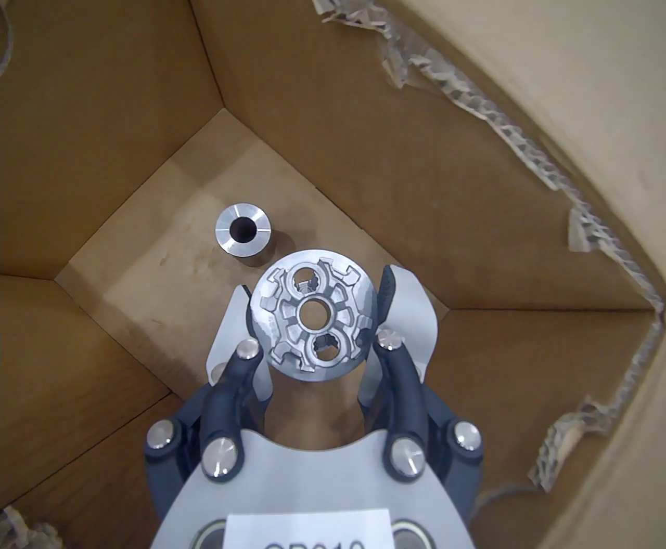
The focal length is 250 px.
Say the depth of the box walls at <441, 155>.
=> about 0.110 metres
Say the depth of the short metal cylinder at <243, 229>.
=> about 0.178 metres
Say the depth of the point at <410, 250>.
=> about 0.204 metres
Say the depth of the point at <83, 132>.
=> about 0.147 metres
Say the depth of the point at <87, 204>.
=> about 0.184 metres
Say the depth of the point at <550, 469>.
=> about 0.088 metres
